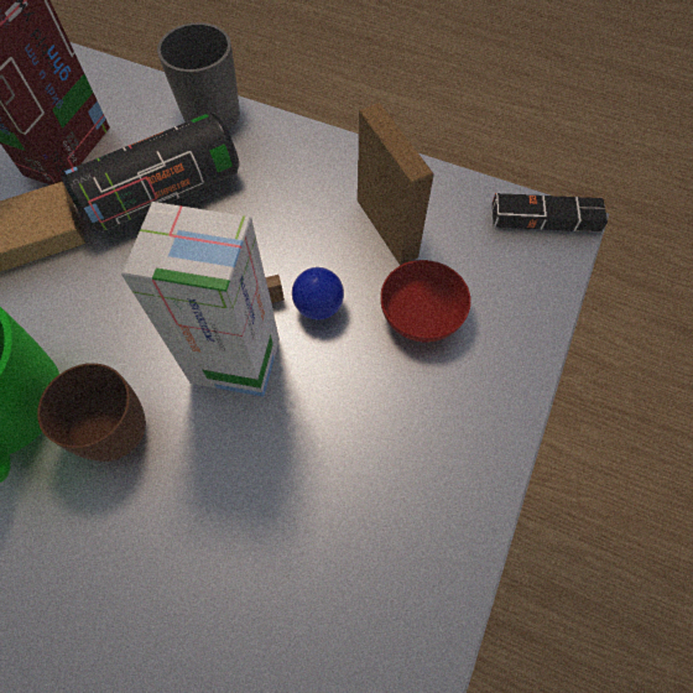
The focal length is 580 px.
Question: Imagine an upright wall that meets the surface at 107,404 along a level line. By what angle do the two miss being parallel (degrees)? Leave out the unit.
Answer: 90

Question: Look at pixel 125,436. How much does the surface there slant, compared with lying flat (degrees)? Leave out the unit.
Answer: 87

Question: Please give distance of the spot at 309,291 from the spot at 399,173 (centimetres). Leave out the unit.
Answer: 10.3

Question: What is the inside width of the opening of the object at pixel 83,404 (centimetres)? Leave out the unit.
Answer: 5.5

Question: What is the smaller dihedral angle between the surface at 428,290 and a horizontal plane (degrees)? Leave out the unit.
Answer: 0

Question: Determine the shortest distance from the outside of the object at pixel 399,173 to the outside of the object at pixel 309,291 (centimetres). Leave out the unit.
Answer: 5.6

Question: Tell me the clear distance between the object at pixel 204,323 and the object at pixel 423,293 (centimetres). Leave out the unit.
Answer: 7.9

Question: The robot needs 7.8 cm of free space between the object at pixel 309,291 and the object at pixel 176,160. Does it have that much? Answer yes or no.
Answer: Yes

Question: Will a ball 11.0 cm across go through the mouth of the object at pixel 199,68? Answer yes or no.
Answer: No

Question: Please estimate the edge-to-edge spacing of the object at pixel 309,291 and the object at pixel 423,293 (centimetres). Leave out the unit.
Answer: 2.8

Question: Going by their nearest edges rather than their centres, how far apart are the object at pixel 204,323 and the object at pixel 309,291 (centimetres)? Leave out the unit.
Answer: 2.2

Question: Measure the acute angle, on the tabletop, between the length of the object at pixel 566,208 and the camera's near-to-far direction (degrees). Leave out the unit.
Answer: 86

